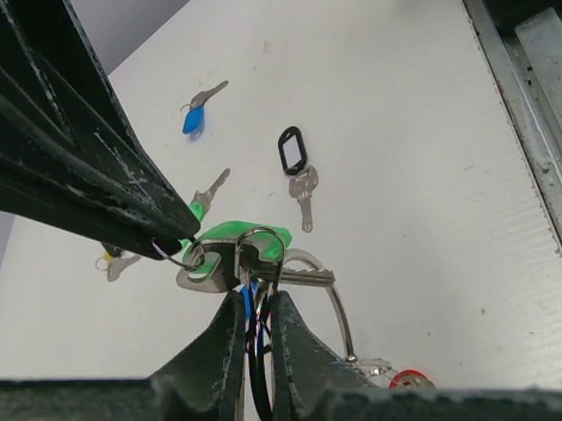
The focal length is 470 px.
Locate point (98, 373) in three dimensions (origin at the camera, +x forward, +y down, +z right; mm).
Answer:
(414, 150, -168)

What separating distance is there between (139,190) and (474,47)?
0.868ft

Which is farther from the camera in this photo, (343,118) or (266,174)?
(266,174)

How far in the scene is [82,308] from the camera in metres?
0.481

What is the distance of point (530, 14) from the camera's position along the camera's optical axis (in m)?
0.291

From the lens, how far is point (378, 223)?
291 millimetres

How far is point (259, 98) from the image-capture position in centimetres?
43.4

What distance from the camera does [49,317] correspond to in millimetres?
523

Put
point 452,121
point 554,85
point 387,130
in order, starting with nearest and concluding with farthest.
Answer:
point 554,85, point 452,121, point 387,130

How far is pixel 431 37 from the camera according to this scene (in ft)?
1.087

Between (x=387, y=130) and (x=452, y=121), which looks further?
(x=387, y=130)

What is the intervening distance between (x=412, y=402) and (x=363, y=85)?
34.0cm

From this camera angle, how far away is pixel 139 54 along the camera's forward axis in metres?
0.679

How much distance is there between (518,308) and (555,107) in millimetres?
112

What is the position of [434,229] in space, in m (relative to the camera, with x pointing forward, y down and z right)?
(0.266, 0.011, 0.086)

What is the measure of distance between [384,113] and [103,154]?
24.8 centimetres

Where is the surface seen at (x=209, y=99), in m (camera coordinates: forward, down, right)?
(0.492, -0.114, -0.075)

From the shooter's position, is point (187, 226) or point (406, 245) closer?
point (187, 226)

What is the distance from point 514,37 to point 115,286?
1.290 ft

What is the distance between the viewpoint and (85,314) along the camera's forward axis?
47.5 cm

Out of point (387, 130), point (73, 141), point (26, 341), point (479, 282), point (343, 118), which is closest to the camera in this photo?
point (73, 141)

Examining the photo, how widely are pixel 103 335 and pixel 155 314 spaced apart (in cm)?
8.0

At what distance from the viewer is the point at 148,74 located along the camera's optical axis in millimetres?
625
